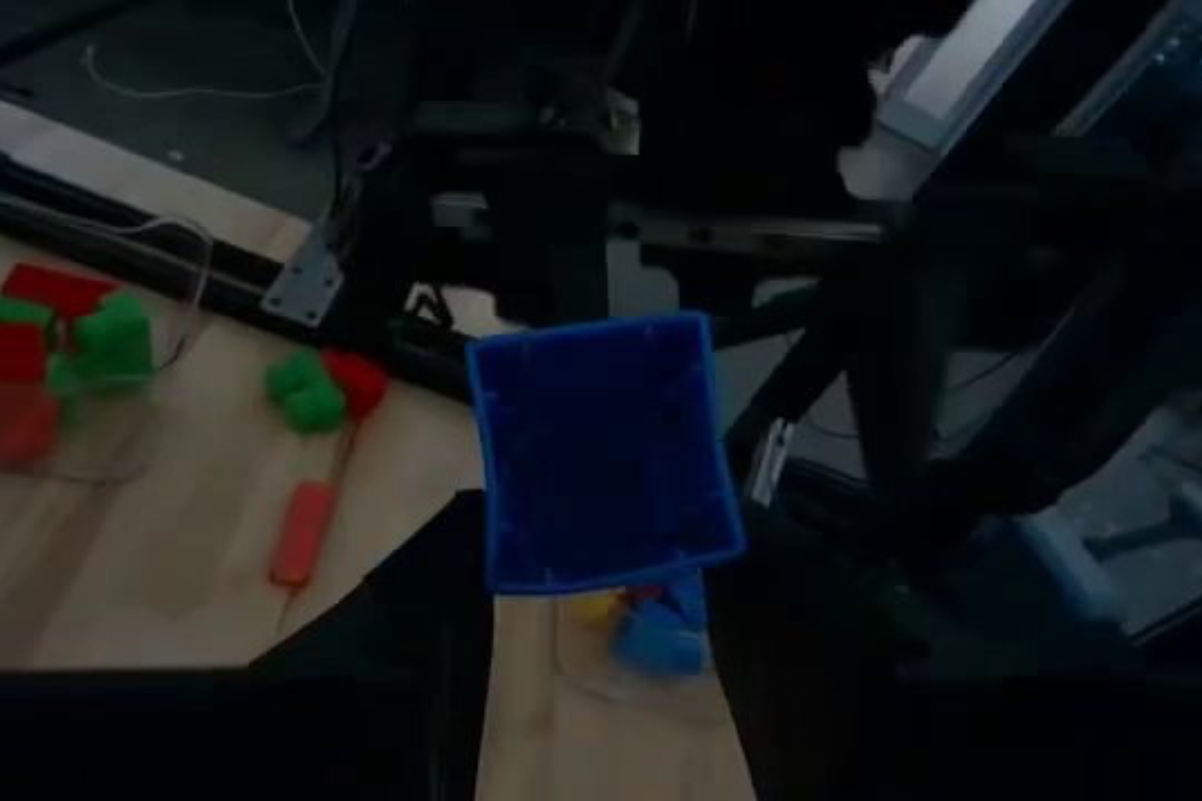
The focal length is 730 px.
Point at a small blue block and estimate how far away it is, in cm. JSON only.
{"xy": [653, 645], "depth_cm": 50.4}
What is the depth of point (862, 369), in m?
0.185
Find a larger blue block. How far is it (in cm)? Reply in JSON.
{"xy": [608, 438], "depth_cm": 11.1}
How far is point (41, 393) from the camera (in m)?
0.424
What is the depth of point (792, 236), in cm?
19.3
